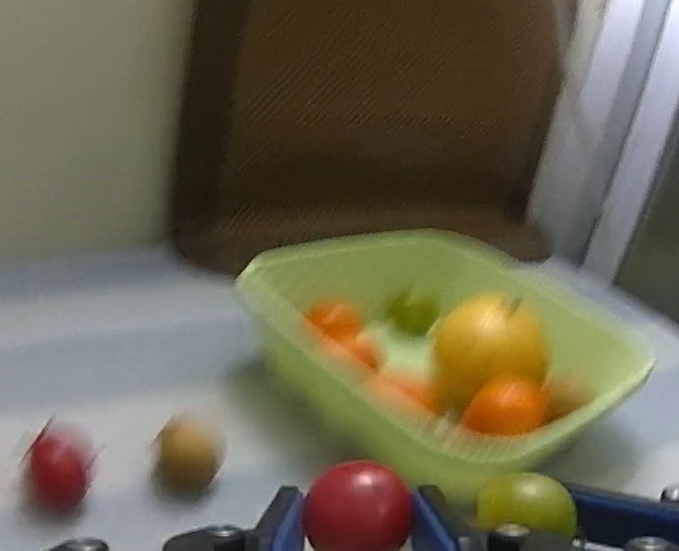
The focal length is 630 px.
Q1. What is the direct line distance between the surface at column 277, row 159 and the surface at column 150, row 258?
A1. 121 mm

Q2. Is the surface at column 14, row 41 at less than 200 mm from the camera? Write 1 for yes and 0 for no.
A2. 0

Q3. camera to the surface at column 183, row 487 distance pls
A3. 241 mm

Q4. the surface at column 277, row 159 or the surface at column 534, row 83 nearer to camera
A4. the surface at column 277, row 159

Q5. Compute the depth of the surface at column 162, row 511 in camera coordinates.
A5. 228 mm

